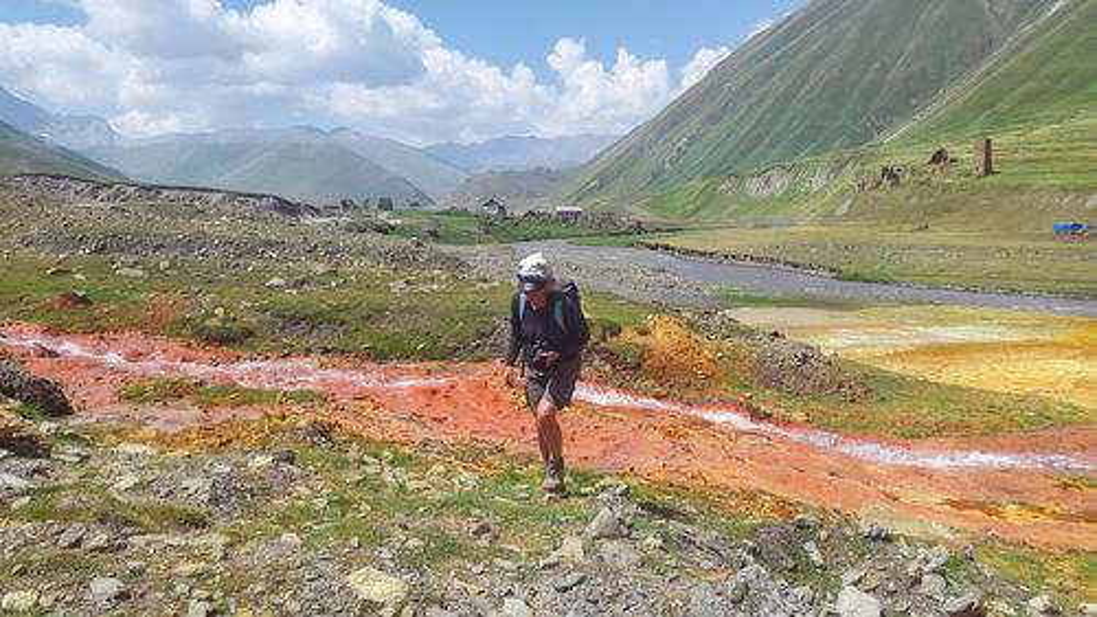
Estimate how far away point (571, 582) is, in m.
7.516
